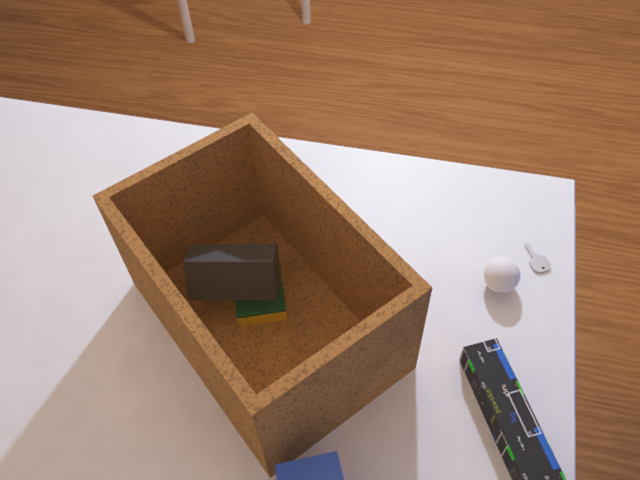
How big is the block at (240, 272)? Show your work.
Actual span ≈ 10.6 cm
Edges: (184, 272), (279, 272)
Span in the image = 279 - 184 = 95 px
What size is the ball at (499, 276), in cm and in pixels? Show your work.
Actual span ≈ 4.2 cm
Edges: (489, 287), (514, 262)
Span in the image = √((514 - 489)² + (287 - 262)²) = 35 px
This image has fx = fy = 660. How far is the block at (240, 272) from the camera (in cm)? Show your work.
Depth = focal length × actual span / span in the image = 660 × 10.6 / 95 = 73.6 cm
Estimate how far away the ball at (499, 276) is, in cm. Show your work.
Depth = focal length × actual span / span in the image = 660 × 4.2 / 35 = 79.2 cm
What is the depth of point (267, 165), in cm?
75.9
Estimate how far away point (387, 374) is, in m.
0.690
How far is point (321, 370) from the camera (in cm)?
56.5
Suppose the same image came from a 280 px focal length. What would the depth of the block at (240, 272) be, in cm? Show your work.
Depth = focal length × actual span / span in the image = 280 × 10.6 / 95 = 31.2 cm
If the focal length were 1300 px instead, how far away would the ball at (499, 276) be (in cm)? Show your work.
Depth = focal length × actual span / span in the image = 1300 × 4.2 / 35 = 156.0 cm
